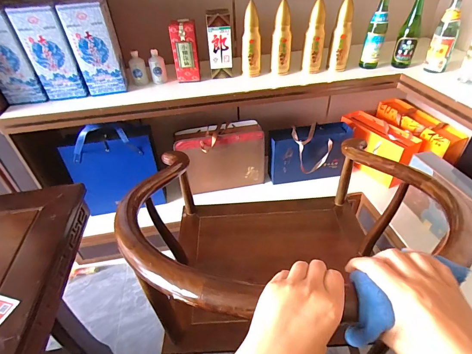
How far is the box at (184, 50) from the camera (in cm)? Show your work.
Endpoints: (180, 19), (188, 82)
True size ≈ 22.5 cm
Size in the image = √((188 − 180)² + (82 − 19)²) = 64 px
Focal length ≈ 280 px
Distance = focal length × true size / size in the image = 280 × 22.5 / 64 = 98.4 cm
